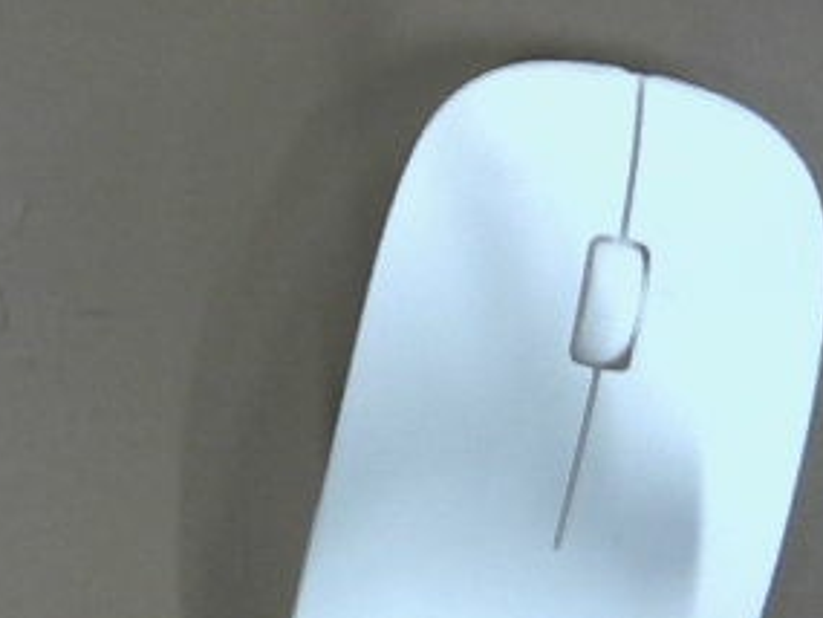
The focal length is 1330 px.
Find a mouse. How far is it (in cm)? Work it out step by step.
Location: (584, 373)
Edge pixels: (335, 422), (786, 524)
Span in pixels = sqrt((786 - 335)^2 + (524 - 422)^2) = 462 px
Actual span: about 5.6 cm
Depth = focal length * actual span / span in pixels = 1330 * 5.6 / 462 = 16.1 cm
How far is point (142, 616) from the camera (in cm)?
18.7
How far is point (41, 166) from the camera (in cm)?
17.3
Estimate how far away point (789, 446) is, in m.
0.162
